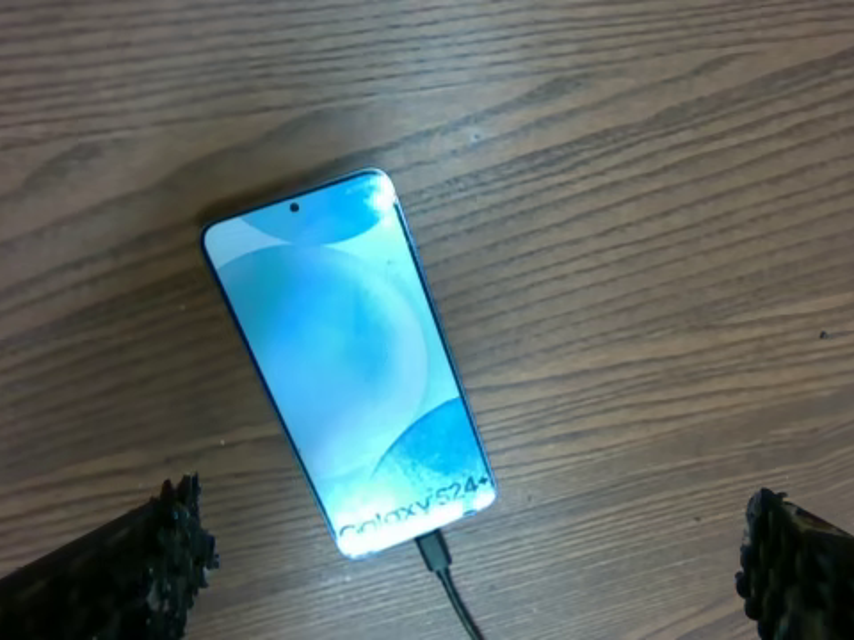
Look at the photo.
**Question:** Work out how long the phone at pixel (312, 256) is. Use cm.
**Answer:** Approximately 15.7 centimeters.

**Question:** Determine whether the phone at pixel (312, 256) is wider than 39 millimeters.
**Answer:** Yes.

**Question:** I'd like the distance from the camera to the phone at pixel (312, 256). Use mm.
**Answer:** Approximately 224 millimeters.

